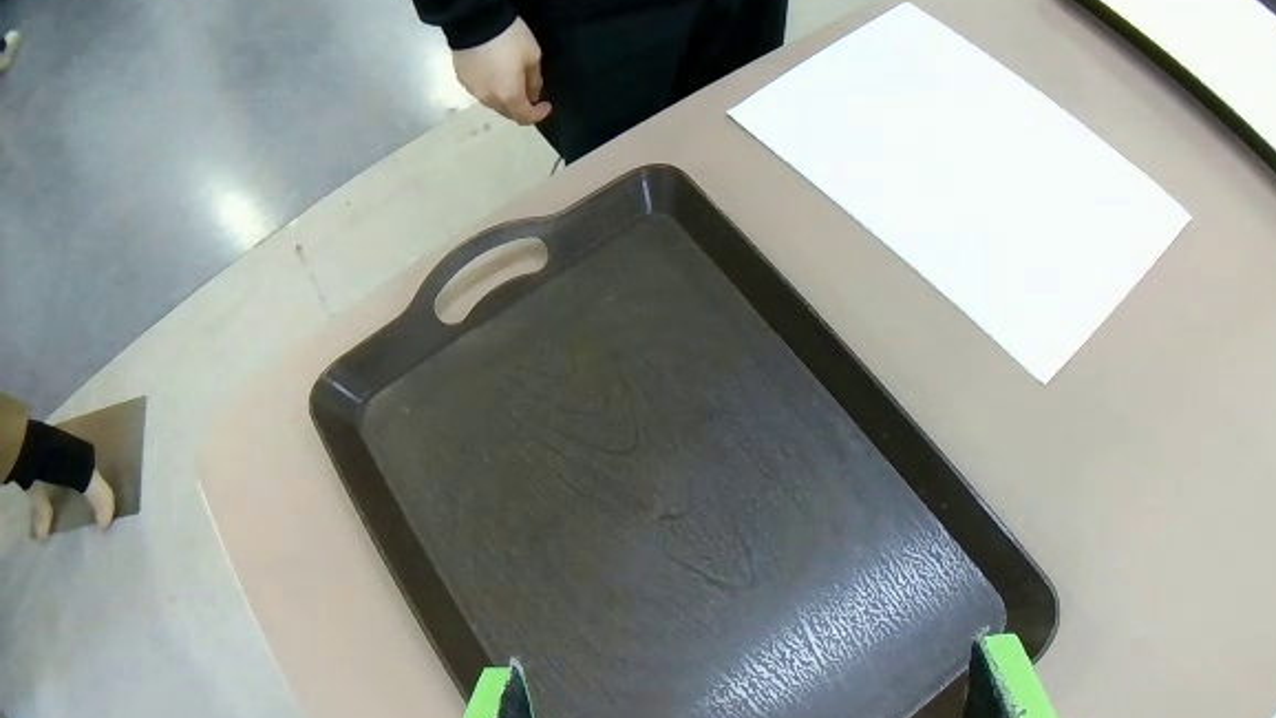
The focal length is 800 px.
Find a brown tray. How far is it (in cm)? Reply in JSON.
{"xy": [630, 480], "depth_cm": 46.1}
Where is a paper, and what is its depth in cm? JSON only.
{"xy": [979, 182], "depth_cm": 53.4}
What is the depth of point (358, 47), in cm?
192.8
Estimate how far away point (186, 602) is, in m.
1.366
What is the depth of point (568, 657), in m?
0.424
